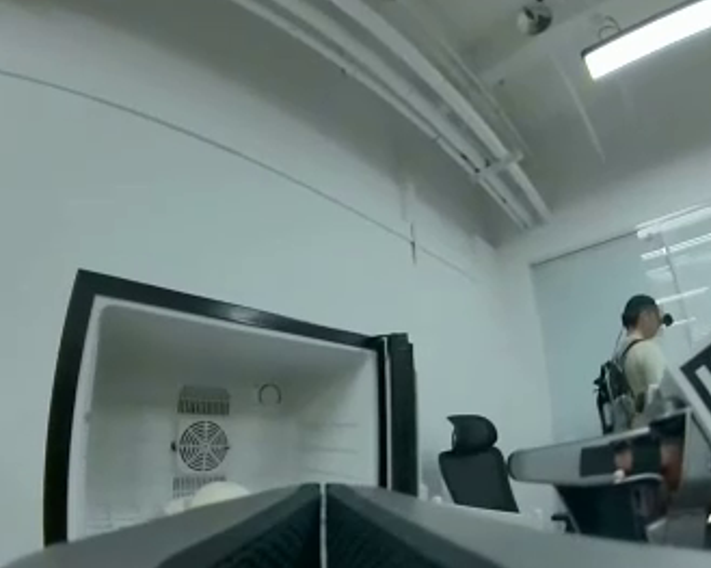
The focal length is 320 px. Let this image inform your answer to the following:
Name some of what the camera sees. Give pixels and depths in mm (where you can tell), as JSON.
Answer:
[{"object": "fridge", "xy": [219, 411], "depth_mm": 485}, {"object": "person", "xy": [645, 355]}]

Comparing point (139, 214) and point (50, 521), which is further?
point (139, 214)

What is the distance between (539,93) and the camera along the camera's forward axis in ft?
7.577

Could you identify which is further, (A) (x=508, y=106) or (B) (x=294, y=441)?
(A) (x=508, y=106)

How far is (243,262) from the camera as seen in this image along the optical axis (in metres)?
1.101

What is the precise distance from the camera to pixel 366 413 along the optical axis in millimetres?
453

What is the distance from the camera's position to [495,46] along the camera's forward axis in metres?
2.034

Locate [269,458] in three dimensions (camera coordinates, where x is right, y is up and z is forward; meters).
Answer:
(-0.151, -0.309, 0.512)

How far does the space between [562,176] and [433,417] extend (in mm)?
2418

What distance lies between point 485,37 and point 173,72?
2041 mm

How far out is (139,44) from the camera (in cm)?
104.7

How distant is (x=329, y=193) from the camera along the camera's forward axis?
1.545 m

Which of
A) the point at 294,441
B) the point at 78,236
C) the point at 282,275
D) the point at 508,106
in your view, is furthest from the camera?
the point at 508,106

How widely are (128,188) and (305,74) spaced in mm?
1305

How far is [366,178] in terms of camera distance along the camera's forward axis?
70.92 inches

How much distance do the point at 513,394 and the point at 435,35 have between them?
258.8cm

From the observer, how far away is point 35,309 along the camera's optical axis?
60.0cm

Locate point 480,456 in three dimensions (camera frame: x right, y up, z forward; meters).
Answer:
(0.618, -0.815, 1.393)
